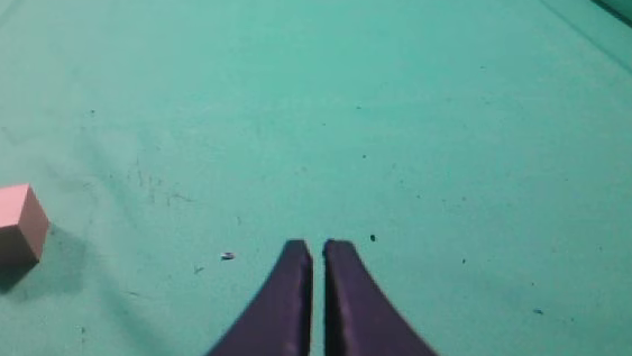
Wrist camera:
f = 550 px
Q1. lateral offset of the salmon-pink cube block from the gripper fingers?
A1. 13.8 centimetres to the left

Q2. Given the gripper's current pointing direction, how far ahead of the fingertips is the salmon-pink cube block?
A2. 11.5 centimetres

